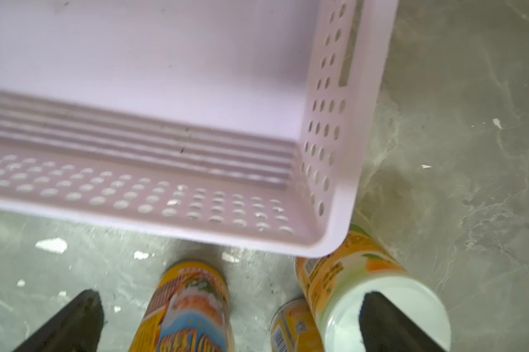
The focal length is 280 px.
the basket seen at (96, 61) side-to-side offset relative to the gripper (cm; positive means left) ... +10.6
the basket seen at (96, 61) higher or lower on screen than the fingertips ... higher
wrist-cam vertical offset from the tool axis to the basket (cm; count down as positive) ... -4.6
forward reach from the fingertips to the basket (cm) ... 16.6
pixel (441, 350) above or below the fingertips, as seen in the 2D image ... below
